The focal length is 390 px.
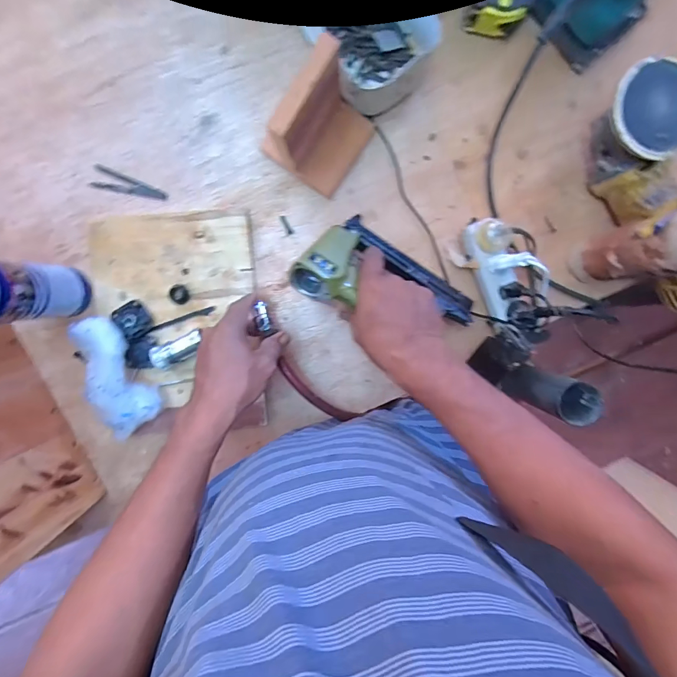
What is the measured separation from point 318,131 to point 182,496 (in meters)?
0.398

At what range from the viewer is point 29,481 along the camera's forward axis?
0.431m

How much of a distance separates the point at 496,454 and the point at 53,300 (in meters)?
0.481

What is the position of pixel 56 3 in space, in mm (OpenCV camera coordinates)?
(-334, -397, 457)

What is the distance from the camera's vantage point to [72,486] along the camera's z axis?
1.607 ft

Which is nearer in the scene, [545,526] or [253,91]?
[545,526]

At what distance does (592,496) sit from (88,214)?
61.0cm

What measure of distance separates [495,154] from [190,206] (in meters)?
0.386

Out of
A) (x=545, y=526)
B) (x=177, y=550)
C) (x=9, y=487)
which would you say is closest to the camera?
(x=545, y=526)

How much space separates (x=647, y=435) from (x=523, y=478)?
1.375 meters

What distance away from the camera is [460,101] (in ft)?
1.579

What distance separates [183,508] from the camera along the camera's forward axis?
0.333 metres

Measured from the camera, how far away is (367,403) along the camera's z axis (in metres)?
0.509

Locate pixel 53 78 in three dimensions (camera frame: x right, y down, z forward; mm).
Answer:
(-347, -316, 469)

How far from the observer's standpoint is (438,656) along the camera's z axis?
16.4 cm

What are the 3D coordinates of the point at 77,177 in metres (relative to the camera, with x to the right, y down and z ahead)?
(-0.331, -0.204, 0.489)

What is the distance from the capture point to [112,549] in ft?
0.996

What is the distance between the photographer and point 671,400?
128.0 centimetres

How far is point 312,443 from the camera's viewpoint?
344 millimetres

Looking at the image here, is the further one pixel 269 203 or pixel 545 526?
pixel 269 203

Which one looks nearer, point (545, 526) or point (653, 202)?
point (545, 526)

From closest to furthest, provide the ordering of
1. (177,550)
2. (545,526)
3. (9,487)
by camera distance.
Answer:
(545,526), (177,550), (9,487)

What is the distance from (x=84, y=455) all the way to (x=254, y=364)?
323 millimetres
